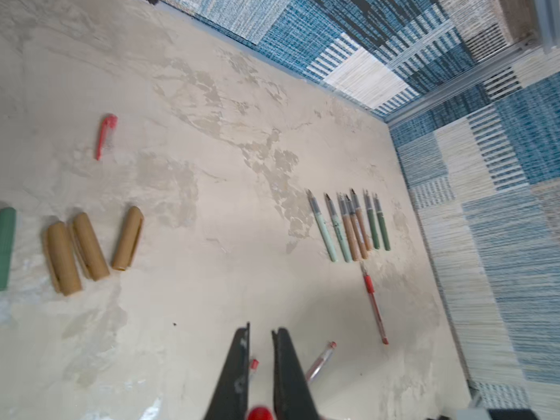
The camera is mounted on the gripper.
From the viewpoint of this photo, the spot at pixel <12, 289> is twenty centimetres away.
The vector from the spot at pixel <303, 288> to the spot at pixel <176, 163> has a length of twenty-five centimetres.
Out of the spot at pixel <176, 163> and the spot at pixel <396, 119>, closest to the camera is the spot at pixel <176, 163>.
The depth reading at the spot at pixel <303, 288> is forty-one centimetres.
